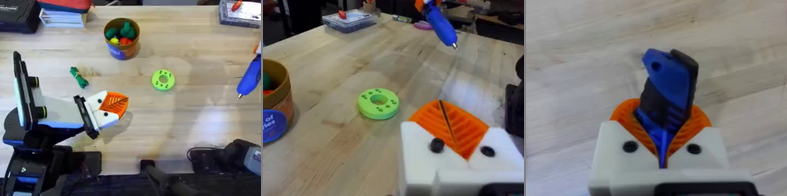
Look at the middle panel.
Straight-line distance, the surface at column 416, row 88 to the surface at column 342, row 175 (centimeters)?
~28.5cm

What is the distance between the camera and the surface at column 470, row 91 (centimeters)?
~52.2cm

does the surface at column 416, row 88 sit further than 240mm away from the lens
yes

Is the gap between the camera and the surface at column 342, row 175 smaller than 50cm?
yes

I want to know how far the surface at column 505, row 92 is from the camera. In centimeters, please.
~52.0cm

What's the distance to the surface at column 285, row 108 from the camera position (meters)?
~0.323m

